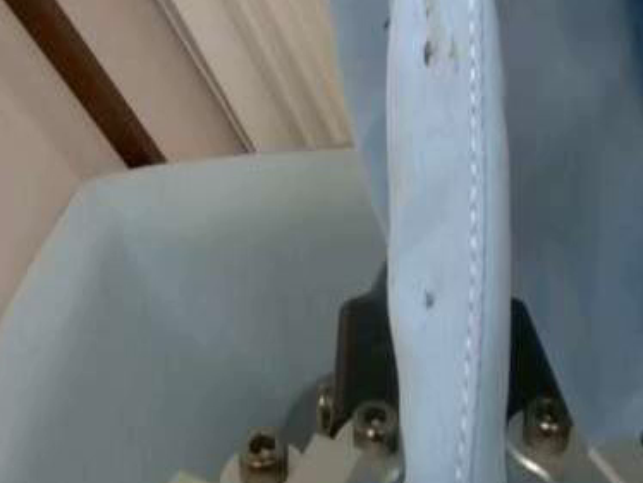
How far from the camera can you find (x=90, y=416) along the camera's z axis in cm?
62.0

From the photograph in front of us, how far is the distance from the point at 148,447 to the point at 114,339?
0.10 m

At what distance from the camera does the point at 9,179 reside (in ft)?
2.38

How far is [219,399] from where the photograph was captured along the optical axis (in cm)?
78.1

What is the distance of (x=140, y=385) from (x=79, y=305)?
9.8 centimetres

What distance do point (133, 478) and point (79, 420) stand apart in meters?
0.08

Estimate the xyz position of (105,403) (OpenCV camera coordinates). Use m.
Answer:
(-0.241, 0.138, 0.640)

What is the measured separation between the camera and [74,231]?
28.21 inches

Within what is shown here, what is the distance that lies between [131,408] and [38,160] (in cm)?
29.1

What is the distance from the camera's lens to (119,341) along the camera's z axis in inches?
26.81

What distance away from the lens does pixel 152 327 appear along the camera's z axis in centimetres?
72.6

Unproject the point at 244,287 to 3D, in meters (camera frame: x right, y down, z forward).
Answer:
(-0.097, 0.047, 0.734)

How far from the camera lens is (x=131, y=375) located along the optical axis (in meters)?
0.68

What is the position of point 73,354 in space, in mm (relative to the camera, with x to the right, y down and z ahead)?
(-272, 95, 631)

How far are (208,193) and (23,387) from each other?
257 mm

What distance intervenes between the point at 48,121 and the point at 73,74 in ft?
0.20

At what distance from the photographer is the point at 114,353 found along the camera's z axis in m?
0.67

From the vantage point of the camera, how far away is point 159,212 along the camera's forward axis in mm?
726
